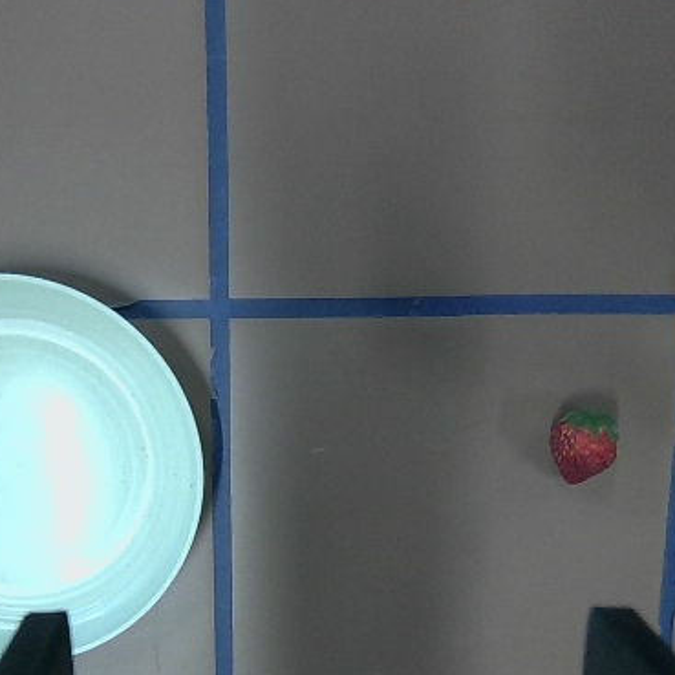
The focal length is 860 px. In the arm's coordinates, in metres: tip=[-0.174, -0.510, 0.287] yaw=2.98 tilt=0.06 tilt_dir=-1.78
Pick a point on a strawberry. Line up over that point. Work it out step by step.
Strawberry: at (582, 436)
Going straight down, the gripper lands at: (299, 420)
Offset right in the image: about 0.136 m
Offset up in the image: about -0.005 m
Image right, in the arm's axes = (cos(yaw), sin(yaw)) = (cos(2.98), sin(2.98)) = (-0.987, 0.161)
Image up, in the arm's axes = (-sin(yaw), cos(yaw)) = (-0.161, -0.987)
Move = offset right * image right + offset up * image up = 0.136 * (-0.987, 0.161) + (-0.005) * (-0.161, -0.987) = (-0.133, 0.027) m
Target = tip + move = (-0.174, -0.510) + (-0.133, 0.027) = (-0.307, -0.483) m
Distance to move = sqrt((-0.133)^2 + 0.027^2) = 0.136 m
Lined up to begin with (within 0.02 m)? 0.136 >= 0.02, so no
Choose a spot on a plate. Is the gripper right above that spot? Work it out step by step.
Plate: at (4, 450)
Going straight down, the gripper lands at: (299, 420)
Offset right in the image: about -0.151 m
Offset up in the image: about -0.011 m
Image right, in the arm's axes = (cos(yaw), sin(yaw)) = (cos(2.98), sin(2.98)) = (-0.987, 0.161)
Image up, in the arm's axes = (-sin(yaw), cos(yaw)) = (-0.161, -0.987)
Move = offset right * image right + offset up * image up = -0.151 * (-0.987, 0.161) + (-0.011) * (-0.161, -0.987) = (0.151, -0.013) m
Target = tip + move = (-0.174, -0.510) + (0.151, -0.013) = (-0.023, -0.523) m
Distance to move = sqrt(0.151^2 + (-0.013)^2) = 0.152 m
Lined up (within 0.02 m)? 0.152 >= 0.02, so no
